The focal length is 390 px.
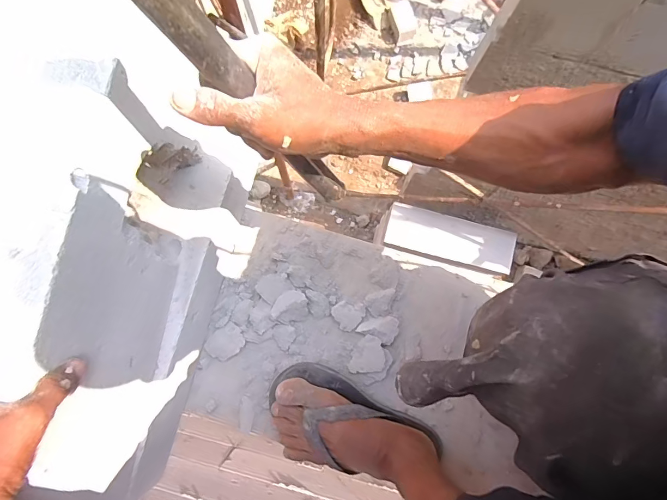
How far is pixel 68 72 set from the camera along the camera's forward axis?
0.298m

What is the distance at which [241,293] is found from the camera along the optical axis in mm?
540

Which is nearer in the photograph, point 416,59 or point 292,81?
point 292,81

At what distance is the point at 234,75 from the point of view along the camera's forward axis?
24.3 centimetres

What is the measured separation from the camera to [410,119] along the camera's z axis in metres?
0.273

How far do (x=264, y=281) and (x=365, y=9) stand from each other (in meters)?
2.106

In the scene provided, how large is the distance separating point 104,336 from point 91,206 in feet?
0.389

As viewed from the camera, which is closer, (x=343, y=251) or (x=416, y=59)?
(x=343, y=251)

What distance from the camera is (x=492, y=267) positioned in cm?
159.7

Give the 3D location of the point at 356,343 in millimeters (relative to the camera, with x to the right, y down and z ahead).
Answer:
(31, 127, 522)

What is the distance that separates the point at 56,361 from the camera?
0.927ft

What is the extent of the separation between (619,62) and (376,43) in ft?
4.926

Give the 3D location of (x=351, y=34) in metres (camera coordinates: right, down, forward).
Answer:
(0.097, -1.179, 2.107)

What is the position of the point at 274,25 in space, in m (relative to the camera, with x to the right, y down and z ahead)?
(-0.317, -1.212, 2.081)

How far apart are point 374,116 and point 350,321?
1.061ft

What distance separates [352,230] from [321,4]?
103.3 centimetres

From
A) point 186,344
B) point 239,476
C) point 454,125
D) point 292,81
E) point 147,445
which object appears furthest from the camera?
point 239,476

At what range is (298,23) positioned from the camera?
2.089 meters

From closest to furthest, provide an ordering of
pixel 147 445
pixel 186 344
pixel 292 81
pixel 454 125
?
pixel 292 81, pixel 454 125, pixel 147 445, pixel 186 344

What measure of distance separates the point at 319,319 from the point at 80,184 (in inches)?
13.14

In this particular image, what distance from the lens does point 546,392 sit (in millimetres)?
189

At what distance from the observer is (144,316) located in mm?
399

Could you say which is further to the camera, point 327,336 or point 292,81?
point 327,336
